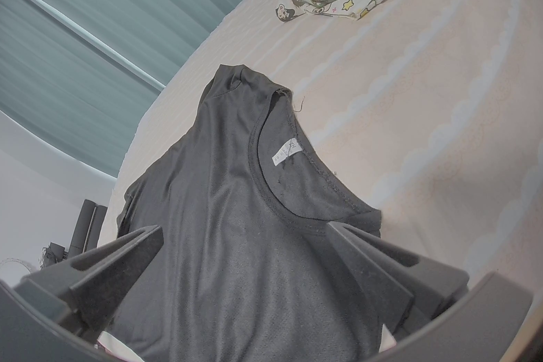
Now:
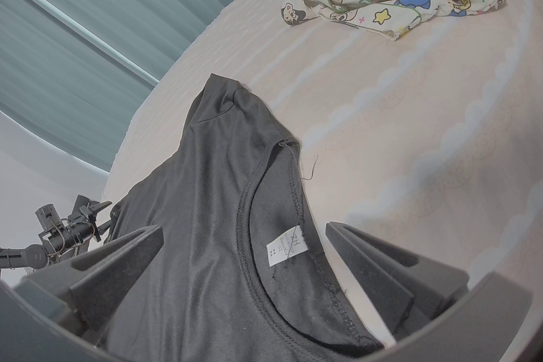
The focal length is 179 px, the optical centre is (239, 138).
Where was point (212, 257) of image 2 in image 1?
[228, 187]
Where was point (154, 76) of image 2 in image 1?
[160, 81]
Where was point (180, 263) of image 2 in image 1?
[199, 203]
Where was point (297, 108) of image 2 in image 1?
[289, 73]
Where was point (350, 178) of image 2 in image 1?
[327, 103]
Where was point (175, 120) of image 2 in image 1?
[188, 107]
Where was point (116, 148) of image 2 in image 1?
[122, 153]
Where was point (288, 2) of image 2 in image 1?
[281, 3]
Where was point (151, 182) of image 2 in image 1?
[167, 157]
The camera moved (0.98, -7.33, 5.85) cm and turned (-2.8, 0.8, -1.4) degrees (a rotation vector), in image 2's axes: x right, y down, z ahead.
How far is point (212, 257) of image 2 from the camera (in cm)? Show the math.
In image 1: (228, 187)
Lens distortion: too large to triangulate
Estimated depth ≈ 16.0 cm
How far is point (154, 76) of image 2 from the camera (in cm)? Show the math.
In image 1: (160, 81)
Lens distortion: too large to triangulate
Estimated depth ≈ 145.0 cm
